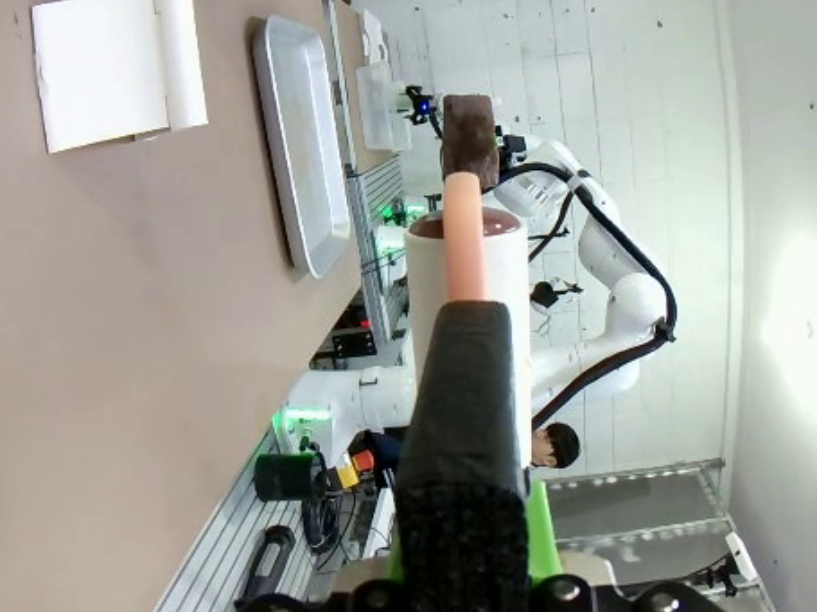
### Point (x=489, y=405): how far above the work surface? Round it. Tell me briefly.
It's 0.28 m up.

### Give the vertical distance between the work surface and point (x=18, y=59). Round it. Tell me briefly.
It's 0.00 m up.

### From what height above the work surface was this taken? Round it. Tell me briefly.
It's 0.28 m up.

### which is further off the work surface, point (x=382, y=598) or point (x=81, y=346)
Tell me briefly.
Point (x=382, y=598) is higher.

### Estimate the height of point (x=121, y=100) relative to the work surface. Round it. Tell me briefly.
It's 0.05 m up.

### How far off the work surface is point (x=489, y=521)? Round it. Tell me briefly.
Its height is 0.27 m.

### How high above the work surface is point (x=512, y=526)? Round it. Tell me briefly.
It's 0.28 m up.

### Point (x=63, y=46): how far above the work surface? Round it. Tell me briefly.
It's 0.02 m up.

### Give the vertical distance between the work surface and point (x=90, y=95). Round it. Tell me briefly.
It's 0.03 m up.

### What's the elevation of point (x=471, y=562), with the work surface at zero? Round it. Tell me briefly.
Its height is 0.27 m.

